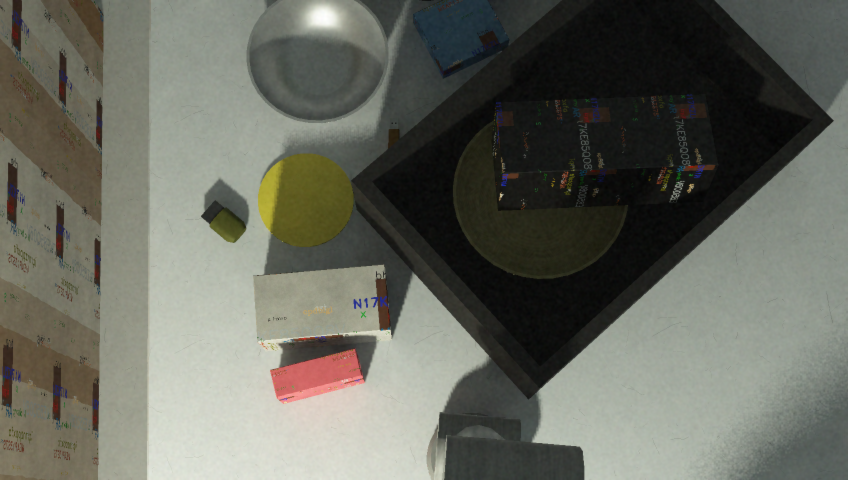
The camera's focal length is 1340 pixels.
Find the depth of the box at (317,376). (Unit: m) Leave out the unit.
1.27
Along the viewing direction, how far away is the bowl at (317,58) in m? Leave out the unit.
1.40
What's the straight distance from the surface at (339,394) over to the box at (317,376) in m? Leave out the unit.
0.07
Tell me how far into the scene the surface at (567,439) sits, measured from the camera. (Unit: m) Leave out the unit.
1.32
